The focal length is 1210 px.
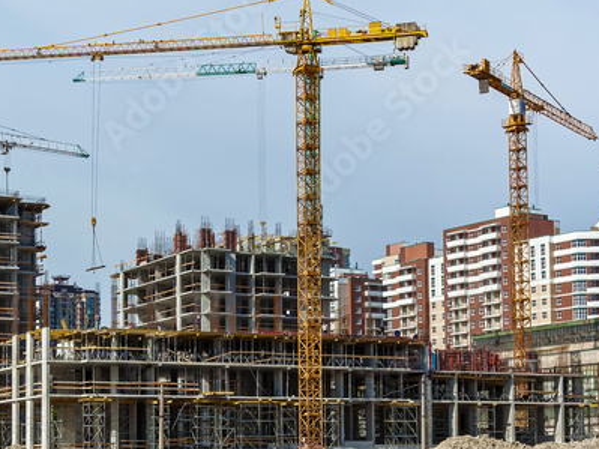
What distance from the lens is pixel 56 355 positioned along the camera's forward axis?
77170 millimetres

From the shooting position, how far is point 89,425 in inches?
3089

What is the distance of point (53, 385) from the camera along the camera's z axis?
253ft

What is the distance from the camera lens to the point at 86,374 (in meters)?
79.3
